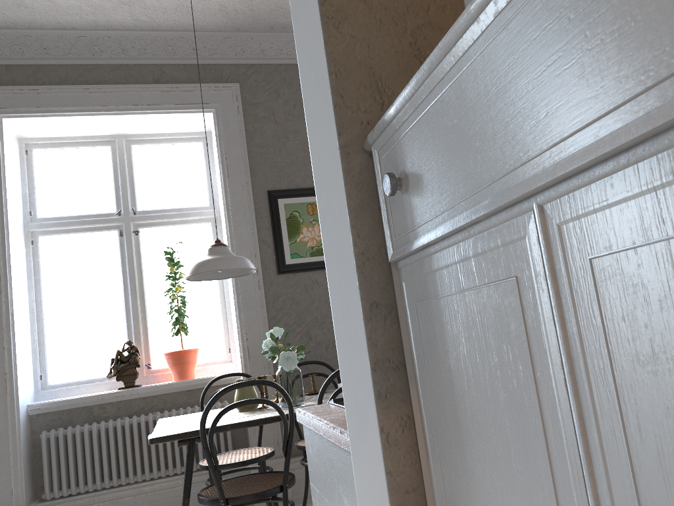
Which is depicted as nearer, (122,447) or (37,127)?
(122,447)

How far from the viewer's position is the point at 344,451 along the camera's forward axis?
45.8 inches

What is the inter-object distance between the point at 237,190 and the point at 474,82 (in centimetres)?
378

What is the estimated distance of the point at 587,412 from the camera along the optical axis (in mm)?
409

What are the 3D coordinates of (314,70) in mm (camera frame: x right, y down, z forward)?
(-71, -273, 876)

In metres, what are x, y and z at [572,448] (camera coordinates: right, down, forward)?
(0.15, 0.14, 0.43)

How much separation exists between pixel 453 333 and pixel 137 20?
399 cm

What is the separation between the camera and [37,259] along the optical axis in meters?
4.10

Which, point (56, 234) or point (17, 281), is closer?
point (17, 281)

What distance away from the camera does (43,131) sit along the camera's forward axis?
412 cm

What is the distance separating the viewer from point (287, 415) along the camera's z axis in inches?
106

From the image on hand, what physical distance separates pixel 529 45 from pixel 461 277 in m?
0.23

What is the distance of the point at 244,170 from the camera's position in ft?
13.7

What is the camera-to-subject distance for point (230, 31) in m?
4.18

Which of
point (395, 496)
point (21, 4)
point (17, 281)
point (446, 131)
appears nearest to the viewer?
point (446, 131)

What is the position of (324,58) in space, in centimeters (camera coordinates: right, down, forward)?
(-5, -27, 82)

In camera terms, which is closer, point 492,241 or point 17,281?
point 492,241

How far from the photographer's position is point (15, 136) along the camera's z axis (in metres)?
4.10

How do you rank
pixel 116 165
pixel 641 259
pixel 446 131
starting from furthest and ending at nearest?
pixel 116 165, pixel 446 131, pixel 641 259

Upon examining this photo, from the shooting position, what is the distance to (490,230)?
0.51 m

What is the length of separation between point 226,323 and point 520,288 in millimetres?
4088

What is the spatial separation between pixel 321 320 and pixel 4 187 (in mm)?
2244

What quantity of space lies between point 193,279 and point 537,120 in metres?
2.96
